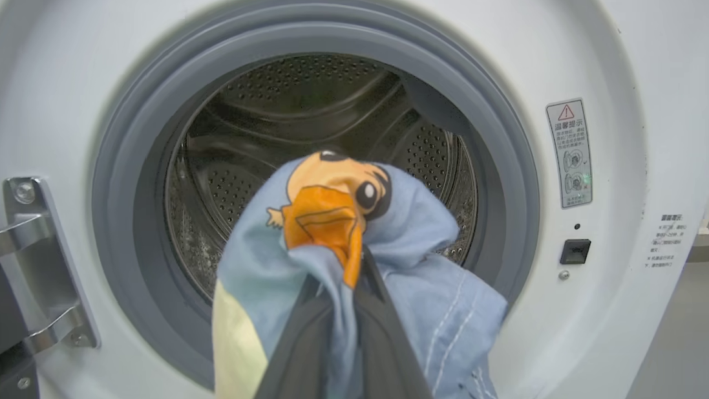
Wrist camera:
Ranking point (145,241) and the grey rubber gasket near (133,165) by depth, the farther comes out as point (145,241).
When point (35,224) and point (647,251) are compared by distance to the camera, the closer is point (35,224).
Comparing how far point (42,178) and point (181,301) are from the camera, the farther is point (181,301).
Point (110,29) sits 0.173 m from the camera.
